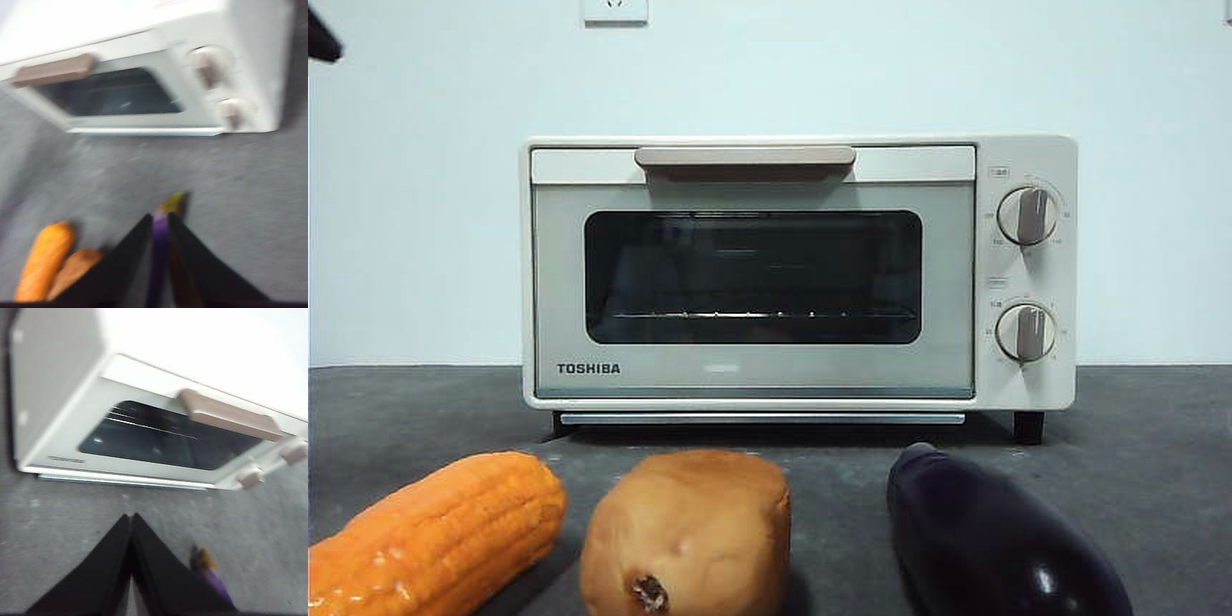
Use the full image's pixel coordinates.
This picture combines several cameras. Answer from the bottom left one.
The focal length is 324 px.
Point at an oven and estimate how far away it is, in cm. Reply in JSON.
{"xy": [112, 343], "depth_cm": 22.1}
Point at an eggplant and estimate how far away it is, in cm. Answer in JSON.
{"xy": [210, 577], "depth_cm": 41.1}
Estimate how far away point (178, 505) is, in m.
0.481
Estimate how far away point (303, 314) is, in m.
0.972
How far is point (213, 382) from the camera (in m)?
0.277
